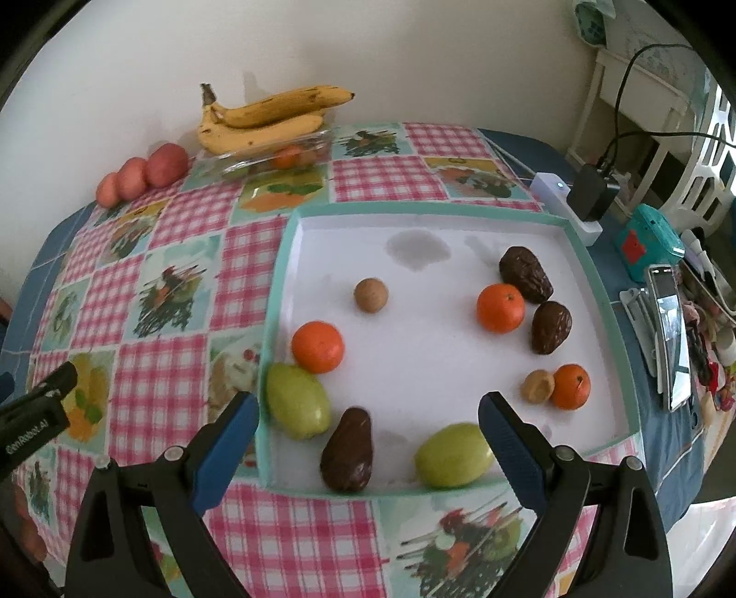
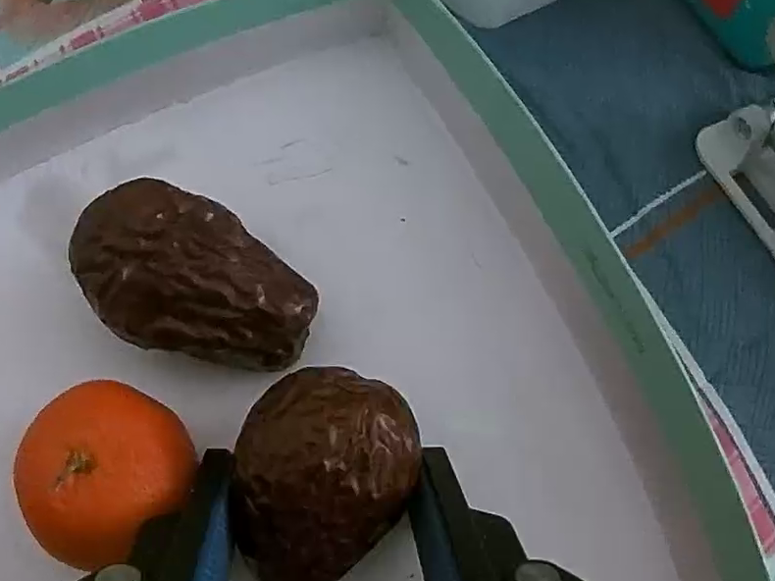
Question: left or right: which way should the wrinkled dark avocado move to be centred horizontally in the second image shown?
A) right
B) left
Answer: A

